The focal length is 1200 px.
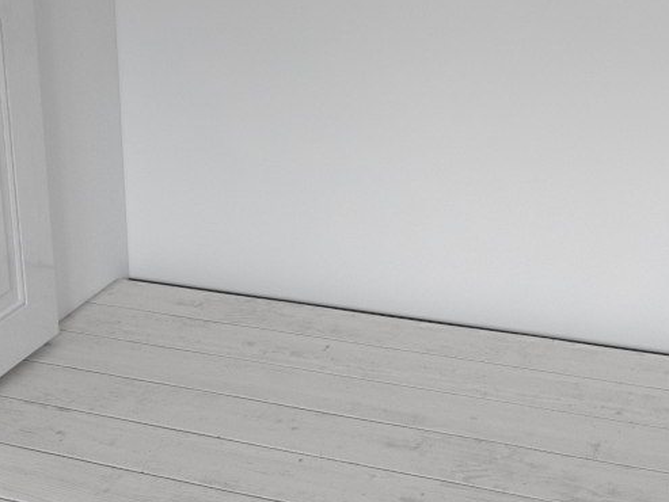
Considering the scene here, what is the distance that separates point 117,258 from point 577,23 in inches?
50.9

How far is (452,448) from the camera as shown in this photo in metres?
2.34

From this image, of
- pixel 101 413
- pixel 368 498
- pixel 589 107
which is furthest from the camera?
pixel 589 107

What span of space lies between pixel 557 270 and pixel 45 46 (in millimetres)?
1275

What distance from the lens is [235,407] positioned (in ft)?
8.11

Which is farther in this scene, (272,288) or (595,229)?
(272,288)

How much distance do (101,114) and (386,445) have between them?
116cm

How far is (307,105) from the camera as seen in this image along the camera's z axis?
9.48 ft

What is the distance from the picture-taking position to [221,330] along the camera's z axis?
2.84m

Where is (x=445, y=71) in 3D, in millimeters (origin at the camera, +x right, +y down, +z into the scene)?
(248, -405, 2758)

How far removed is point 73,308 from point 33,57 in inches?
27.6

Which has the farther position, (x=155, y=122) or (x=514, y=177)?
(x=155, y=122)

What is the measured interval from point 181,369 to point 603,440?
2.94 ft

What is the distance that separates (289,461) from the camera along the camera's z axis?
89.6 inches

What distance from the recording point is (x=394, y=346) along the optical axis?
2.77 m

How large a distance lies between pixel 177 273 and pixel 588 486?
52.4 inches

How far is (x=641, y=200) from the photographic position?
2.72 metres

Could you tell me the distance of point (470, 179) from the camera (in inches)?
111

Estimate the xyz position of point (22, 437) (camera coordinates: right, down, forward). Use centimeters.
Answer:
(-62, 37, 233)

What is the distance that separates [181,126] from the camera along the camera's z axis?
9.89 feet

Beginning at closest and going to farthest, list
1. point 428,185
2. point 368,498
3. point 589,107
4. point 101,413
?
point 368,498, point 101,413, point 589,107, point 428,185

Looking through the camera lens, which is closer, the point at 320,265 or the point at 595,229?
the point at 595,229

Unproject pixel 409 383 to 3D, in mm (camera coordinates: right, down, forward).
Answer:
(157, 282, 2593)
